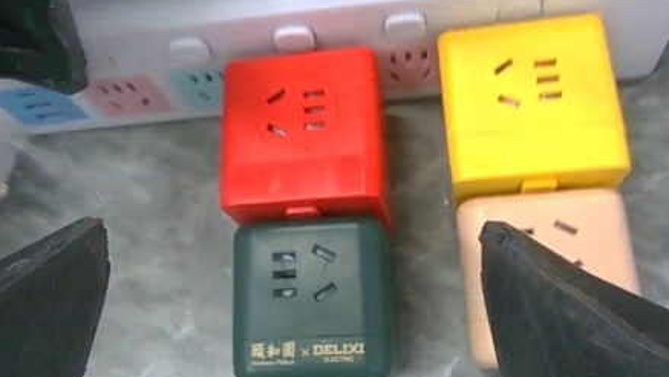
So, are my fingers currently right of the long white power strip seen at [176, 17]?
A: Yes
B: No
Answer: A
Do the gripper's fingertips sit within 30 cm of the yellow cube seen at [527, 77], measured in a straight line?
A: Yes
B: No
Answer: A
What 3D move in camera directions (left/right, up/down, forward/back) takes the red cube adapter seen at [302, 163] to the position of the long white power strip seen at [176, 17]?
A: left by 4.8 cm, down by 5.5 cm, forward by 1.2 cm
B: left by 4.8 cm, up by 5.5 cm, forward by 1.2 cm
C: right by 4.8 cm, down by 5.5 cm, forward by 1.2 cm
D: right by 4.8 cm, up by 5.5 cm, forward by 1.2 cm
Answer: B
